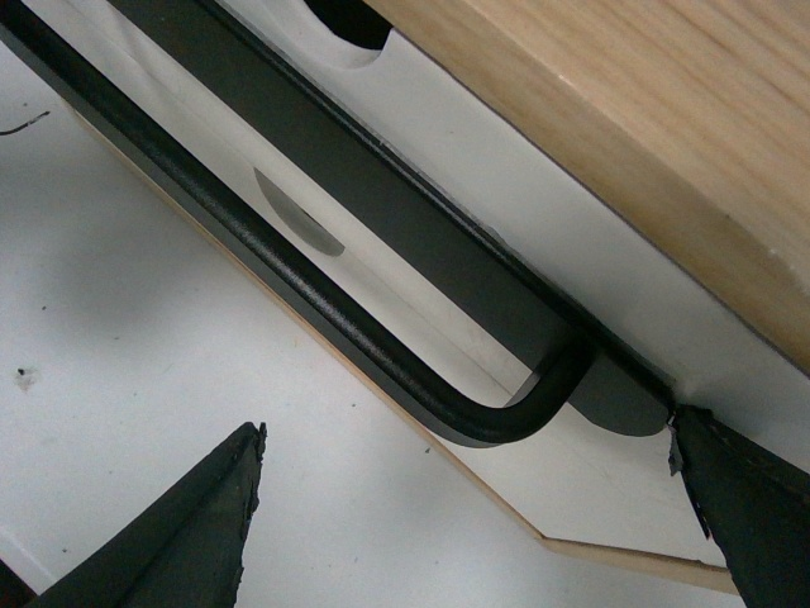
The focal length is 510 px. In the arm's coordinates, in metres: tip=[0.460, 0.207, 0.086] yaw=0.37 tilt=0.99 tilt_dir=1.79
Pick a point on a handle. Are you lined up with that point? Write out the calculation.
Handle: at (380, 342)
Spot straight below the gripper: (445, 423)
Error right in the image ≈ -0.016 m
Error up in the image ≈ 0.012 m
Image right, in the arm's axes = (cos(yaw), sin(yaw)) = (cos(0.37), sin(0.37)) = (0.932, 0.362)
Image up, in the arm's axes = (-sin(yaw), cos(yaw)) = (-0.362, 0.932)
Move = error right × image right + error up × image up = -0.016 × (0.932, 0.362) + 0.012 × (-0.362, 0.932) = (-0.019, 0.005) m
Target = tip + move = (0.460, 0.207) + (-0.019, 0.005) = (0.441, 0.212) m
Distance to move = √((-0.019)² + 0.005²) = 0.01965 m
Lined up (within 0.02 m)? 0.01965 < 0.02, so yes
